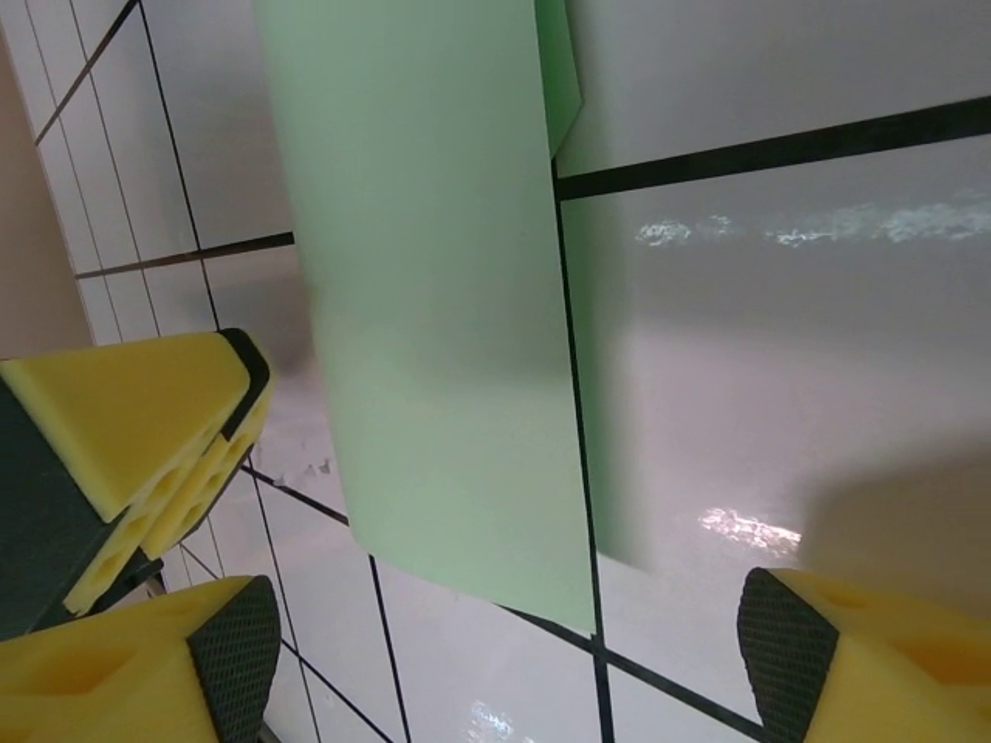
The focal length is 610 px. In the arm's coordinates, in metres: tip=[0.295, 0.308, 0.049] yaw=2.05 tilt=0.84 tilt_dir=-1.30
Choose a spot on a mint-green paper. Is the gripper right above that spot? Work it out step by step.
Mint-green paper: at (408, 101)
Where the gripper would land: (649, 515)
Error right in the image ≈ -0.058 m
Error up in the image ≈ 0.079 m
Image right, in the arm's axes = (cos(yaw), sin(yaw)) = (cos(2.05), sin(2.05)) = (-0.461, 0.887)
Image up, in the arm's axes = (-sin(yaw), cos(yaw)) = (-0.887, -0.461)
Move = error right × image right + error up × image up = -0.058 × (-0.461, 0.887) + 0.079 × (-0.887, -0.461) = (-0.043, -0.088) m
Goal = tip + move = (0.295, 0.308) + (-0.043, -0.088) = (0.252, 0.220) m
Length of the move = √((-0.043)² + (-0.088)²) = 0.098 m
Lined up (within 0.02 m)? 0.098 ≥ 0.02, so no
